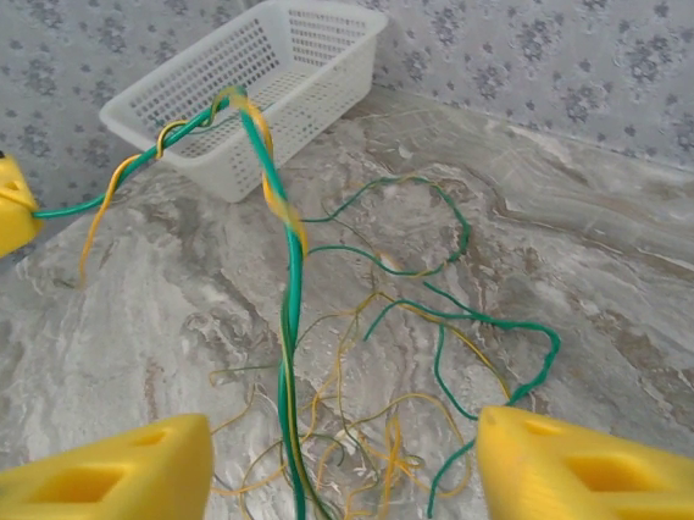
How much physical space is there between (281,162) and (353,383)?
329 millimetres

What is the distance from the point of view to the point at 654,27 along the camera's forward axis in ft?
1.411

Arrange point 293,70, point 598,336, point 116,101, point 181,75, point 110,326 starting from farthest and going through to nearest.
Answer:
point 293,70 → point 181,75 → point 116,101 → point 110,326 → point 598,336

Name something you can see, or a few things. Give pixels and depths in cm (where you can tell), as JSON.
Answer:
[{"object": "cables", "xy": [290, 325]}, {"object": "white basket", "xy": [299, 106], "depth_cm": 57.6}]

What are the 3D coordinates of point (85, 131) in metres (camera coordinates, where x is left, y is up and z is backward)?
(0.388, 0.191, -0.692)

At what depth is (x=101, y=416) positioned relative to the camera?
453mm

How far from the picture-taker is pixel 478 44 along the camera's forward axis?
0.569 m

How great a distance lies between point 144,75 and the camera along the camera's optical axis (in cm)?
71.9

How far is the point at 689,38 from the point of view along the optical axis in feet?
1.371

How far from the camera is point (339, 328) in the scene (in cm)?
45.6

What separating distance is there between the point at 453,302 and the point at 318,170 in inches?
10.47

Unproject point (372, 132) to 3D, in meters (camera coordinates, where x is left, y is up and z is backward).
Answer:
(-0.034, 0.172, -0.641)

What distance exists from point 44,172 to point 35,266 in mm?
147

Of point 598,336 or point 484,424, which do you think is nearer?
point 484,424

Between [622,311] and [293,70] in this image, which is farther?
[293,70]

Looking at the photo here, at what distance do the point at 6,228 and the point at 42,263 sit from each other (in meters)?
0.515

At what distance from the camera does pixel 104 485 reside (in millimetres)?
73

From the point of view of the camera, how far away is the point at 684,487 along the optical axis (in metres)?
0.063
